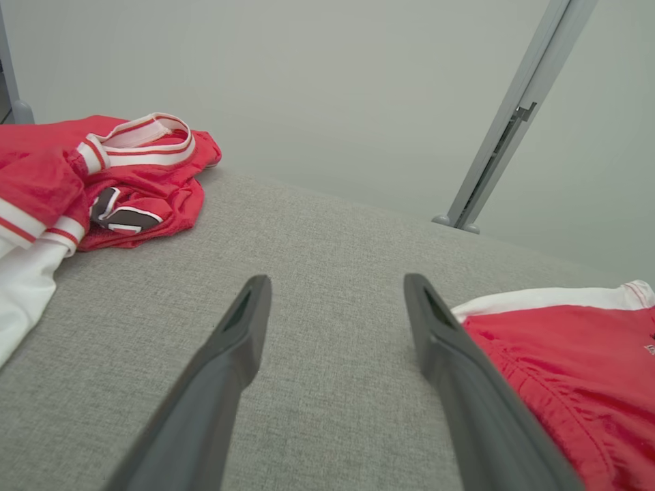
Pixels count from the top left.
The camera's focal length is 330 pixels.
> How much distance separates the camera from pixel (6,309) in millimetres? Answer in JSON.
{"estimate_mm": 173}
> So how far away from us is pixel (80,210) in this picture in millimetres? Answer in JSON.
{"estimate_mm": 219}
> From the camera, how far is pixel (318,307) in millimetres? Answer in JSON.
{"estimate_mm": 231}
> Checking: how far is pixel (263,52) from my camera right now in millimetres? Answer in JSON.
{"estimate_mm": 641}
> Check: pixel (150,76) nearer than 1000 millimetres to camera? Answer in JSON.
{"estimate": true}
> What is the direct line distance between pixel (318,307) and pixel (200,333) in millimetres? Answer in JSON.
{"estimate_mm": 77}
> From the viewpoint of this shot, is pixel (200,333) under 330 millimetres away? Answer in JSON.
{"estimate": true}
